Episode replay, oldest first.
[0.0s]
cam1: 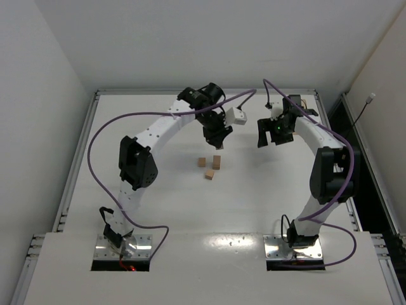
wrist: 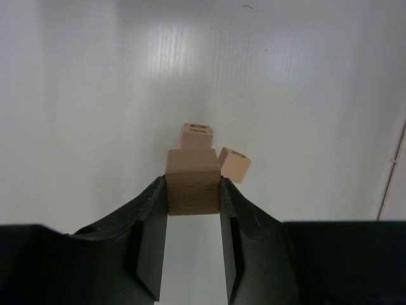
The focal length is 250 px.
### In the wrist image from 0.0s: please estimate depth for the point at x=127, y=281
~2.8 inches.

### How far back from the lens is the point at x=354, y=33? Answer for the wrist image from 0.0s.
~11.4 inches.

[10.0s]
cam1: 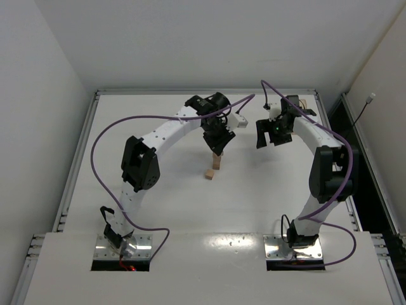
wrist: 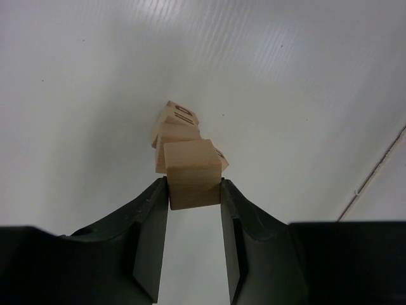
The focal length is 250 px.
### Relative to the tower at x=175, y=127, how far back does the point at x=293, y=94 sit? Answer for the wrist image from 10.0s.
~3.1 inches.

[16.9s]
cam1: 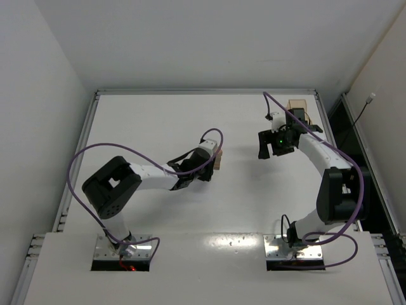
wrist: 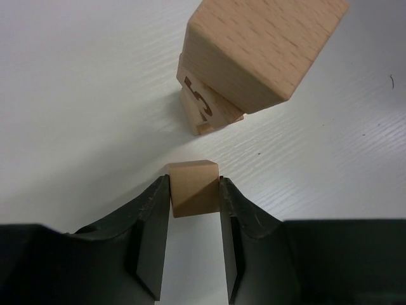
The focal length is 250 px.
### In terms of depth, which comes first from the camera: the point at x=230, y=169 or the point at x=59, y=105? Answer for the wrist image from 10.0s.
The point at x=59, y=105.

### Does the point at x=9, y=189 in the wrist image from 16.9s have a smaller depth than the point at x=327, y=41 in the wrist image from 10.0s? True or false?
True.

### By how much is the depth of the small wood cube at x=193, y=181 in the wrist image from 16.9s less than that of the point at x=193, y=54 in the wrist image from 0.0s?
5.0 inches.

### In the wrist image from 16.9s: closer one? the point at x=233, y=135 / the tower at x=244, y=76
The tower at x=244, y=76.

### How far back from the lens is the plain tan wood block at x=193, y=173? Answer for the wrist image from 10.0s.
~5.4 inches.

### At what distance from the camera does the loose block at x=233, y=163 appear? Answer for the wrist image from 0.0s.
~11.2 inches.

